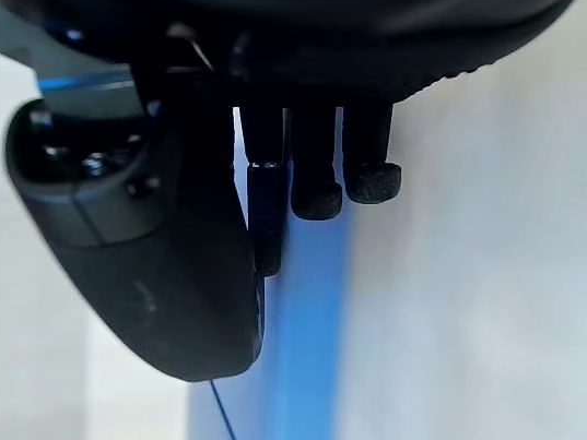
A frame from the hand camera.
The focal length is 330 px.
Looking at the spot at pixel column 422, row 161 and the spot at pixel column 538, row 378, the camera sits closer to the spot at pixel column 538, row 378.
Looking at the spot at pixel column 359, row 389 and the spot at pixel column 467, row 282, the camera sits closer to the spot at pixel column 467, row 282.
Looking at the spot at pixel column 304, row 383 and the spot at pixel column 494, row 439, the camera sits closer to the spot at pixel column 494, row 439.
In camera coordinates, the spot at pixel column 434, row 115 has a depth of 117 mm.
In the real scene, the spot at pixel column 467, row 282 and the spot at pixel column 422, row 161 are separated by 45 mm, point to point.
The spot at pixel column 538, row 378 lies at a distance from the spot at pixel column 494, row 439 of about 28 mm.
